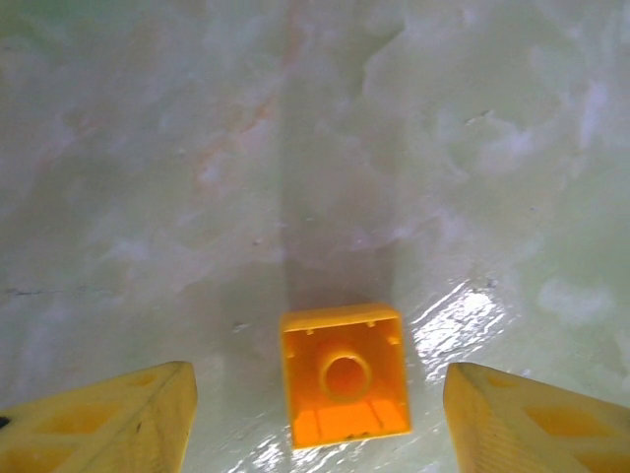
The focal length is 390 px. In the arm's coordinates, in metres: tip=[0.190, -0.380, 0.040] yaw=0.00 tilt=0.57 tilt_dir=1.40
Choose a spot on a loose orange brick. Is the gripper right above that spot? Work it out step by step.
Loose orange brick: at (344, 374)
Spot straight below the gripper: (316, 349)
Gap right in the picture ~ 0.008 m
Gap up in the picture ~ -0.007 m
Picture right, in the arm's axes = (cos(yaw), sin(yaw)) = (cos(0.00), sin(0.00)) = (1.000, 0.000)
Picture up, in the arm's axes = (-sin(yaw), cos(yaw)) = (0.000, 1.000)
Move = gap right * picture right + gap up * picture up = 0.008 * (1.000, 0.000) + (-0.007) * (0.000, 1.000) = (0.008, -0.007) m
Goal = tip + move = (0.190, -0.380) + (0.008, -0.007) = (0.198, -0.387) m
Length of the move = sqrt(0.008**2 + (-0.007)**2) = 0.011 m
Lined up (within 0.02 m)? 0.011 < 0.02, so yes
